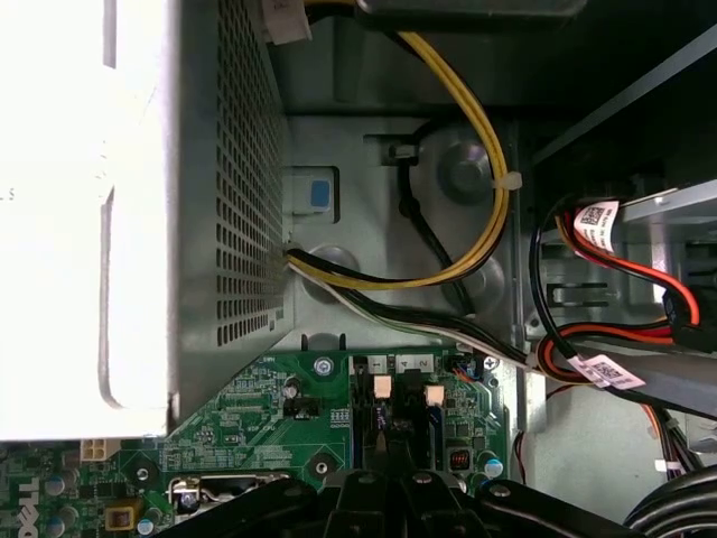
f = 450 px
the perforated power supply box at column 223, row 202 depth (from camera) (millimetres)	75
distance camera to the spot at pixel column 29, row 54 (millimetres)	51
farther object (the spot at pixel column 512, row 81 | the spot at pixel column 604, row 277)	spot at pixel column 604, row 277
direct distance the spot at pixel column 512, row 81–the perforated power supply box at column 223, row 202 (millimetres)	141
the spot at pixel column 635, row 503 distance from the spot at pixel column 250, row 294 (millimetres)	225
the spot at pixel column 301, row 341 distance from the spot at pixel column 29, row 54 (millimetres)	160
more distant of the spot at pixel column 250, row 294 / the spot at pixel column 408, row 326	spot at pixel column 408, row 326
the spot at pixel column 301, row 341 z distance from camera (millimetres)	200
